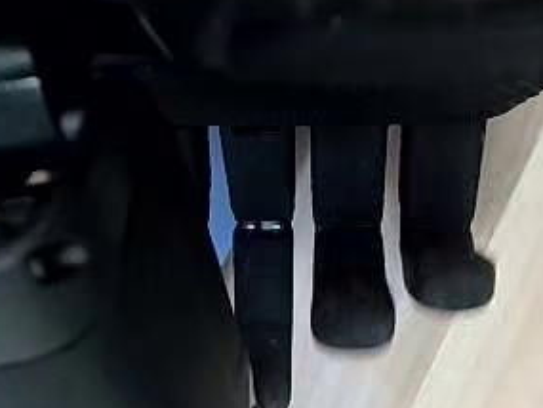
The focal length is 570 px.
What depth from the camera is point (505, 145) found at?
0.412ft

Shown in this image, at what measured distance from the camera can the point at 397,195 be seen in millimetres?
140

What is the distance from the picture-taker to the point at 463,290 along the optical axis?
0.360 feet

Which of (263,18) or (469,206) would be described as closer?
(263,18)

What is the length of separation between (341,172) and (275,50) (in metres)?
0.074

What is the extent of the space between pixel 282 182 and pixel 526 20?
0.084 m

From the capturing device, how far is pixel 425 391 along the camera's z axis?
0.446ft

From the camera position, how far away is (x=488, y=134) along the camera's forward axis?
129 millimetres

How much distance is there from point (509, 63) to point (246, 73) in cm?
2.8

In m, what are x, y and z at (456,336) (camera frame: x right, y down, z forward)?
(0.044, 0.031, 0.131)

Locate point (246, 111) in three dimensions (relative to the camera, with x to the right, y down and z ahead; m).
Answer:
(-0.003, -0.012, 0.082)

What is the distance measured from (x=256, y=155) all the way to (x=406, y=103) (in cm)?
4.5

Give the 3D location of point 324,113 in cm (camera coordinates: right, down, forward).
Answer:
(0.8, -1.3, 8.8)

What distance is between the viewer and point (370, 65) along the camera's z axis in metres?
0.063

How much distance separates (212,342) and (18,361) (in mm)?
21

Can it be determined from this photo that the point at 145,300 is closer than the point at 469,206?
Yes

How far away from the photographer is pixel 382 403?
14.6cm

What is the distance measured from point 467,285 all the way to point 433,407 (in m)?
0.046

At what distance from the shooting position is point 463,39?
0.058 m

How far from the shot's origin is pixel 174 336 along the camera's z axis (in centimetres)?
5.8
